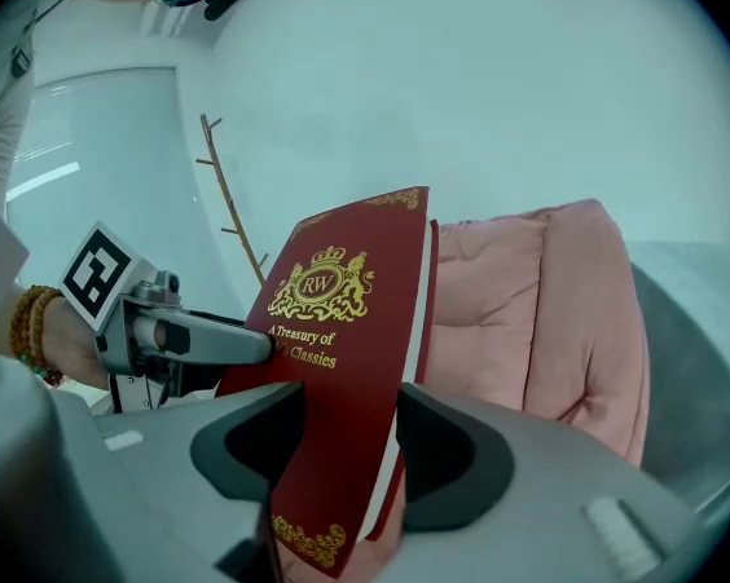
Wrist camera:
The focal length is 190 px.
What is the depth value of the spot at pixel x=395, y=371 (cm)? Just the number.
10.4
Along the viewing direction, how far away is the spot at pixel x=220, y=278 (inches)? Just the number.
40.7
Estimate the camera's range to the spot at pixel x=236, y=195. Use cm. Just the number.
112.3
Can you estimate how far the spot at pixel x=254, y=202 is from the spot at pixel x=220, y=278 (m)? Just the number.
0.519
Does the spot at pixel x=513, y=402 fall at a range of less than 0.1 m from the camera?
No.
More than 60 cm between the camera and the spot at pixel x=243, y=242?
Yes.
